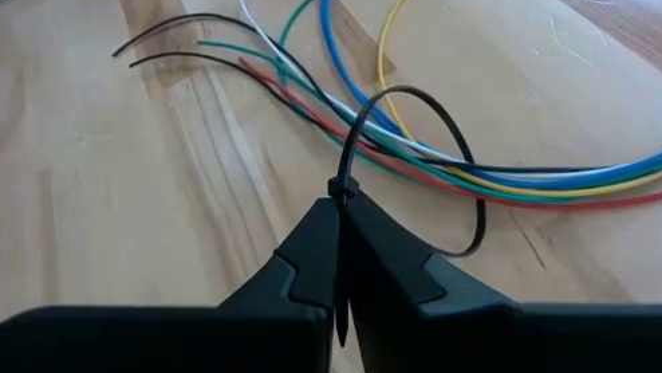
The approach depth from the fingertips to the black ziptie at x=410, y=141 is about 0.101 meters.
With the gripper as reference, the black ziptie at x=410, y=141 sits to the right.
